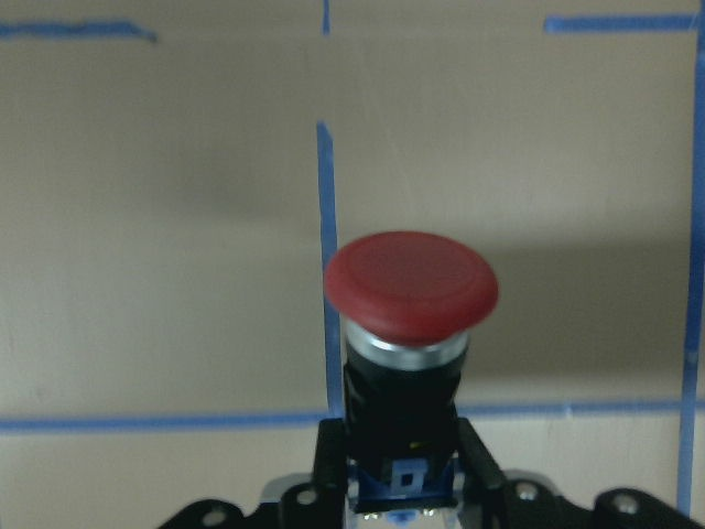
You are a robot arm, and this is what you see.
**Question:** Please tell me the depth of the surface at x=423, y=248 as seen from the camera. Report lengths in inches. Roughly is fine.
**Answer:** Looks like 5 in.

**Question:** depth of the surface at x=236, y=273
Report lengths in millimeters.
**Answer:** About 330 mm from the camera.

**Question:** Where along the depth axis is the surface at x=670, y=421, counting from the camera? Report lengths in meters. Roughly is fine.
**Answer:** 0.34 m from the camera.

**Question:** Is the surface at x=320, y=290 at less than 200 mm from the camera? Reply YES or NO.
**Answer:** NO

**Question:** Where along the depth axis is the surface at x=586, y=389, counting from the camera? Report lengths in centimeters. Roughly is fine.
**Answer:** Depth: 34 cm.

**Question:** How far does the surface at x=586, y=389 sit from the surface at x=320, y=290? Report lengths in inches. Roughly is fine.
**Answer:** The distance is about 7 in.

